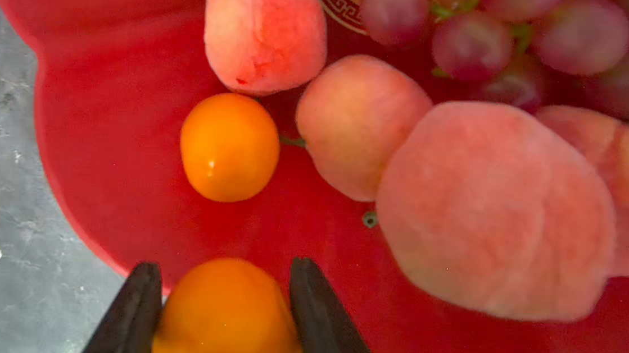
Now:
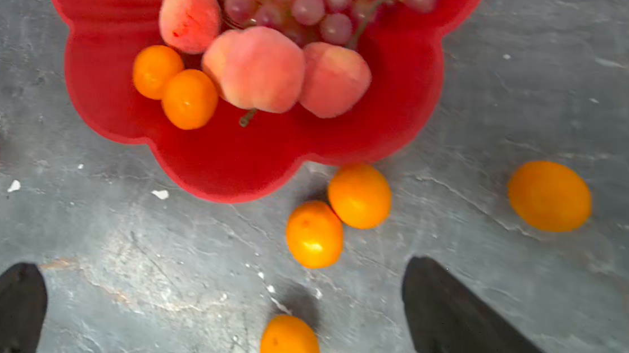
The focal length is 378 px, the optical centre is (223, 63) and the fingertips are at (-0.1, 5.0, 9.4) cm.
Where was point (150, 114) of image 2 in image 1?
[214, 227]
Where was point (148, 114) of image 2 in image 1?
[211, 225]
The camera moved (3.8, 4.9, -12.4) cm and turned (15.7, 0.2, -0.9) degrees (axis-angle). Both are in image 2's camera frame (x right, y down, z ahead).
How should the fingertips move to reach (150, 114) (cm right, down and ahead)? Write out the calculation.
Match in image 1: (214, 227)
Lens distortion: small
With the camera's turn undone = (214, 227) rotated by (-15.7, -0.2, 0.9) degrees = (207, 371)
Disparity in y = 371 - 114 = 257 px
Pixels from centre = 371 - 63 = 308 px
Depth = (focal length * move down - pixels from centre * move ahead) / disparity = (378 * 4.9 - 308 * (-12.4)) / 257 = (1852.2 - (-3819.2)) / 257 = 5671.4 / 257 = 22.1 cm
Right of the camera: about -4.3 cm
Down from the camera: about 2.8 cm
From the fingertips = (right, down, depth) - fingertips = (-4.3, 2.8, 22.1) - (-0.1, 5.0, 9.4) = (-4.2, -2.2, 12.7) cm
Between the fingers? no
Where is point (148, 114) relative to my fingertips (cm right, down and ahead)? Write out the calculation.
Match in image 1: (211, 225)
Lens distortion: small
With the camera's turn undone = (211, 225) rotated by (-15.7, -0.2, 0.9) degrees = (203, 368)
Disparity in y = 368 - 114 = 254 px
Pixels from centre = 368 - 63 = 305 px
Depth = (focal length * move down - pixels from centre * move ahead) / disparity = (378 * 4.9 - 305 * (-12.4)) / 254 = (1852.2 - (-3782)) / 254 = 5634.2 / 254 = 22.2 cm
Right of the camera: about -4.4 cm
Down from the camera: about 2.8 cm
From the fingertips = (right, down, depth) - fingertips = (-4.4, 2.8, 22.2) - (-0.1, 5.0, 9.4) = (-4.3, -2.2, 12.8) cm
Between the fingers? no
